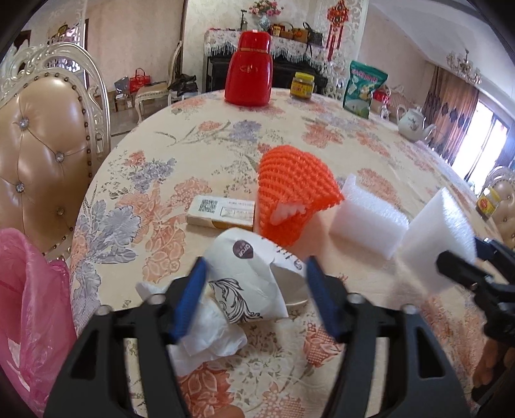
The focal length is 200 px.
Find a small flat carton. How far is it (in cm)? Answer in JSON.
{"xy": [222, 212], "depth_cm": 19.0}
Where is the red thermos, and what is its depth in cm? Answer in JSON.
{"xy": [249, 71], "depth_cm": 43.5}
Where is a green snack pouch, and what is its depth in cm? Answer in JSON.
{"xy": [364, 88], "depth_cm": 60.5}
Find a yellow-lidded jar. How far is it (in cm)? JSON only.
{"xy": [302, 84], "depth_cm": 62.0}
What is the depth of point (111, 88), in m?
2.354
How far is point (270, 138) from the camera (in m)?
0.365
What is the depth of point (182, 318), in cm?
7.0
